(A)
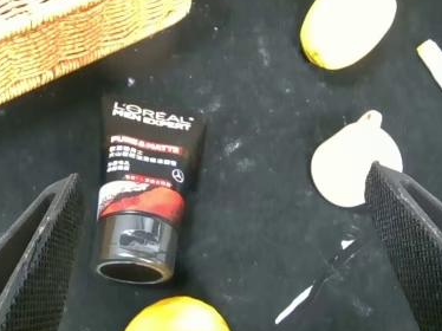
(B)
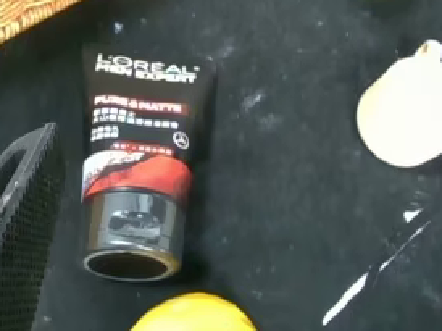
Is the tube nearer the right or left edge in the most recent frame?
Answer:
left
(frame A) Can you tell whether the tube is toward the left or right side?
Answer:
left
